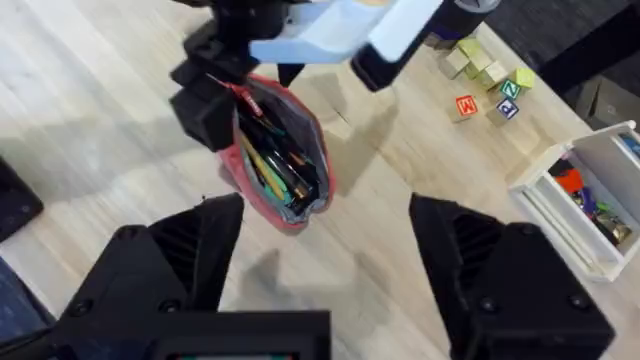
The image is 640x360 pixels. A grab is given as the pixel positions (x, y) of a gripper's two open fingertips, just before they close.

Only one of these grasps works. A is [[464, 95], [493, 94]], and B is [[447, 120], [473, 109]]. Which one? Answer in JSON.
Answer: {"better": "B", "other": "finger_hits_object"}

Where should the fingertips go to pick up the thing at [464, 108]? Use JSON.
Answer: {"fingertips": [[449, 89], [466, 133]]}

